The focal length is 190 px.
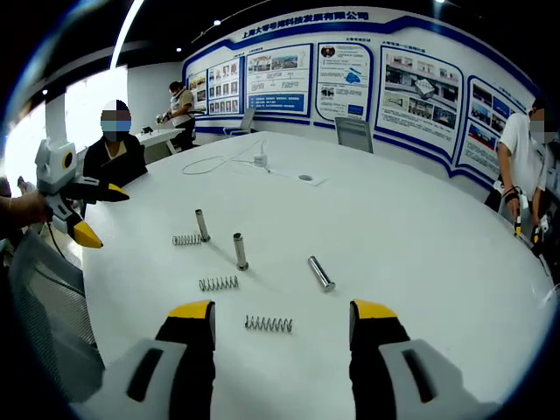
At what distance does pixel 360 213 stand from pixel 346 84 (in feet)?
6.648

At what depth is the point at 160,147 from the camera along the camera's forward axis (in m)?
2.223

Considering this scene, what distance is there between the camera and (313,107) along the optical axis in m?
2.017

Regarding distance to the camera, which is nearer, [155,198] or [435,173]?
[155,198]

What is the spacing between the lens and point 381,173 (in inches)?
24.47

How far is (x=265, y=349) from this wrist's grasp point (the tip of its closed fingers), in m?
0.087

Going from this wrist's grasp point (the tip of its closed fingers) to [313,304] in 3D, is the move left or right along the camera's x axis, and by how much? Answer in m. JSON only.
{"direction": "right", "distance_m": 0.033}

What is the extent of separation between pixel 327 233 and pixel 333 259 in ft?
0.210

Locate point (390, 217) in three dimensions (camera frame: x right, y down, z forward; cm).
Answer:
(24.7, 0.2, 37.2)

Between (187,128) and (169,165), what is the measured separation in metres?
2.023

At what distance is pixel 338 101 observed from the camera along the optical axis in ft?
5.886

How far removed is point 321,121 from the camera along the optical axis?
2.060 m

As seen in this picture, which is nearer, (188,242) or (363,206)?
(188,242)

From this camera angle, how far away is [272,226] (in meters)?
0.334

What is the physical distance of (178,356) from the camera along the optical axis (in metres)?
0.049

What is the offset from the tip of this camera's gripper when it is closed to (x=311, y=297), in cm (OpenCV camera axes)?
(3.2, 4.1, 8.9)

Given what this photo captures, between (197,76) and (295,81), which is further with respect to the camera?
(197,76)

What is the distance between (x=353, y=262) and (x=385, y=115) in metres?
2.011

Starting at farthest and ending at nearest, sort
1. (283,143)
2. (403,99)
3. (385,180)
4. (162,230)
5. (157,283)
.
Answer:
(403,99)
(283,143)
(385,180)
(162,230)
(157,283)

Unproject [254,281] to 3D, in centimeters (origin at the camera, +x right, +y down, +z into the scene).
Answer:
(-3.9, 8.6, 23.3)

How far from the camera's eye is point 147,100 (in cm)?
275.0

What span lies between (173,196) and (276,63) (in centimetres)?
257.0

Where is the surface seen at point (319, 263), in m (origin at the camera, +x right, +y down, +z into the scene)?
(0.054, 0.070, 0.263)

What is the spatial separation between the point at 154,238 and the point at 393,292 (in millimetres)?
413

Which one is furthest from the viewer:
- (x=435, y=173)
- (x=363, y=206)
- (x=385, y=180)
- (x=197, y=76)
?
(x=197, y=76)

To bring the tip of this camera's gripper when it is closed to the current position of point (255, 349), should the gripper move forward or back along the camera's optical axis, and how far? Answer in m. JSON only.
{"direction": "forward", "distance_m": 0.030}

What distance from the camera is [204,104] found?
3.158m
